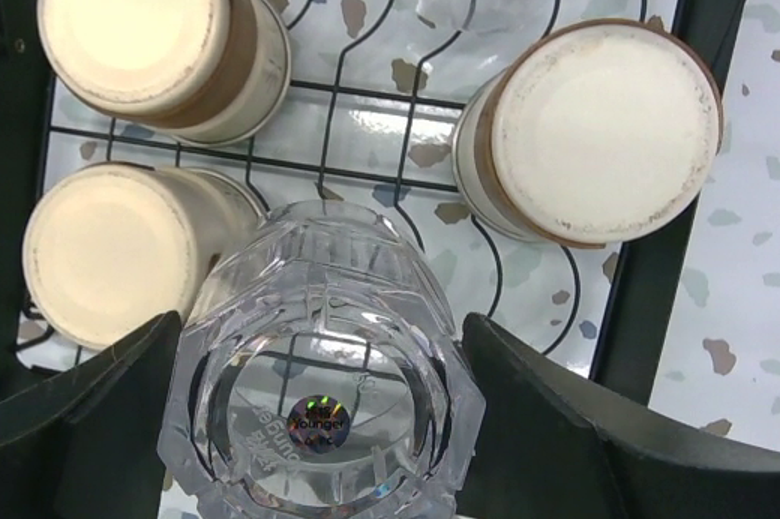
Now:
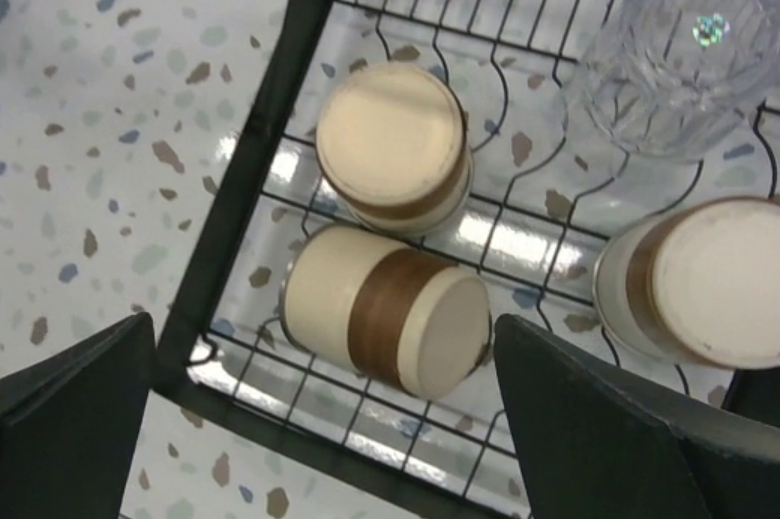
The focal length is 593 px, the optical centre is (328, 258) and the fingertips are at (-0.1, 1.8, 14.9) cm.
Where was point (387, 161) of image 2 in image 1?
[135, 52]
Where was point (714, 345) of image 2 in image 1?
[574, 221]
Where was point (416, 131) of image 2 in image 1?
[161, 6]
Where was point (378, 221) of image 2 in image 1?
[171, 134]
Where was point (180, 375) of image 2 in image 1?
[7, 365]
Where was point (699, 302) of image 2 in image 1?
[551, 169]
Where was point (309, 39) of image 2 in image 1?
out of view
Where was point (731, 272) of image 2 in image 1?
[584, 123]
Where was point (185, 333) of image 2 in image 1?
[0, 314]
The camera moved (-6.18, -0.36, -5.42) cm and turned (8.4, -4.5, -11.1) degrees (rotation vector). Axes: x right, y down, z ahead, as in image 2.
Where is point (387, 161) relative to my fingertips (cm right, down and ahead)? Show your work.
In image 1: (135, 52)
Lens distortion: small
Without the rotation = (135, 52) rotated by (-8.4, 4.5, 11.1) degrees = (224, 121)
Disparity in x = 224 - 387 = -163 px
Pixels from centre = 224 - 328 = -104 px
Depth = (focal length * move right - pixels from centre * move ahead) / disparity = (593 * (-6.18) - (-104) * (-5.42)) / (-163) = (-3664.74 - 563.68) / (-163) = -4228.42 / (-163) = 25.9 cm
Right of the camera = (x - centre x) * depth / focal length = (387 - 328) * 25.9 / 593 = 2.6 cm
Down from the camera = (y - centre y) * depth / focal length = (161 - 258) * 25.9 / 593 = -4.2 cm
From the fingertips = (right, down, depth) - fingertips = (2.6, -4.2, 25.9) - (-0.1, 1.8, 14.9) = (2.7, -6.0, 11.0) cm
Would closing now pinch that exact spot? no
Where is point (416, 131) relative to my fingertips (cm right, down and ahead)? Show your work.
In image 1: (161, 6)
Lens distortion: small
Without the rotation = (161, 6) rotated by (-8.4, 4.5, 11.1) degrees = (257, 85)
Disparity in x = 257 - 416 = -159 px
Pixels from centre = 257 - 328 = -71 px
Depth = (focal length * move right - pixels from centre * move ahead) / disparity = (593 * (-6.18) - (-71) * (-5.42)) / (-159) = (-3664.74 - 384.82) / (-159) = -4049.56 / (-159) = 25.5 cm
Right of the camera = (x - centre x) * depth / focal length = (416 - 328) * 25.5 / 593 = 3.8 cm
Down from the camera = (y - centre y) * depth / focal length = (131 - 258) * 25.5 / 593 = -5.5 cm
From the fingertips = (right, down, depth) - fingertips = (3.8, -5.5, 25.5) - (-0.1, 1.8, 14.9) = (3.9, -7.3, 10.6) cm
Would closing now pinch that exact spot? no
